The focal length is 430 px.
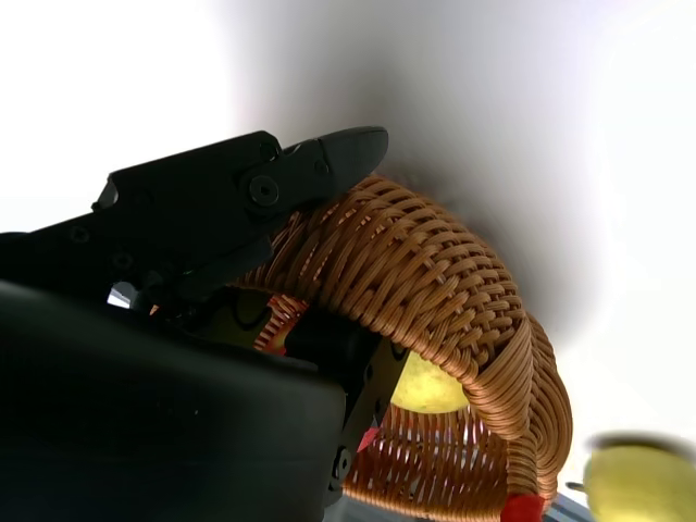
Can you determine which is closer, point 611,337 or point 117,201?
point 117,201

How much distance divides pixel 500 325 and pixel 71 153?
0.27 meters

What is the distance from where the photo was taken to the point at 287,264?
11.3cm

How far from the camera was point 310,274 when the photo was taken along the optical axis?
112 millimetres

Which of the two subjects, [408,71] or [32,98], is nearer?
[408,71]

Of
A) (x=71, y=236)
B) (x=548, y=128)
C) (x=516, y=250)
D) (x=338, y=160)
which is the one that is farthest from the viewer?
(x=516, y=250)

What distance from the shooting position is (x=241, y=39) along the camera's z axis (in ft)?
0.54

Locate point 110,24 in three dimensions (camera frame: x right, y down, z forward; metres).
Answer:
(-0.102, -0.102, 0.180)

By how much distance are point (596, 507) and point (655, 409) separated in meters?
0.08

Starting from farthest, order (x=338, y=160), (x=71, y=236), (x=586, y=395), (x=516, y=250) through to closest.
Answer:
(x=586, y=395) → (x=516, y=250) → (x=338, y=160) → (x=71, y=236)

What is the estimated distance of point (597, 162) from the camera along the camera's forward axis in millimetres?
153

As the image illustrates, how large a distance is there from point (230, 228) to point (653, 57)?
0.13 meters

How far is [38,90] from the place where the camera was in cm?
22.6

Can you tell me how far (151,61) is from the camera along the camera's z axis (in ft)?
0.61

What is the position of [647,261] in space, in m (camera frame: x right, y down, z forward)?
(0.124, -0.001, 0.177)

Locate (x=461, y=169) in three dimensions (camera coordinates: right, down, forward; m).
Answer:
(0.045, -0.039, 0.174)

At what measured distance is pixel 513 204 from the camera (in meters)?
0.18

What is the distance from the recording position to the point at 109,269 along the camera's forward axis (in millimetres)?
69

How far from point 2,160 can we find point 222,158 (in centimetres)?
31.0

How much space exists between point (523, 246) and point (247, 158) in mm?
149

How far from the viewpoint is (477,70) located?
143 mm

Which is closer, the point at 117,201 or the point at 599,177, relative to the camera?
the point at 117,201

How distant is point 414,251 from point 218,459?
7.4 centimetres
